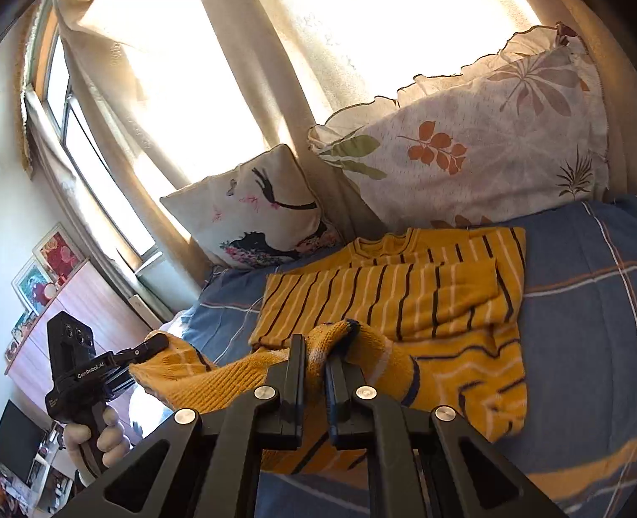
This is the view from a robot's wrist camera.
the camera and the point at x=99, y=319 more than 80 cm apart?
Yep

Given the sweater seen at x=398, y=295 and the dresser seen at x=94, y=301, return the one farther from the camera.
The dresser is the more distant one.

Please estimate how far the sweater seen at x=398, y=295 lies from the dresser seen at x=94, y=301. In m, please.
Close to 1.960 m.

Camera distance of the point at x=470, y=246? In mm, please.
Around 318 mm.

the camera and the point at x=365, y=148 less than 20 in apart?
Yep

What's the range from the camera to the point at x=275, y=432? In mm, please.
It's roughly 61 mm from the lens.

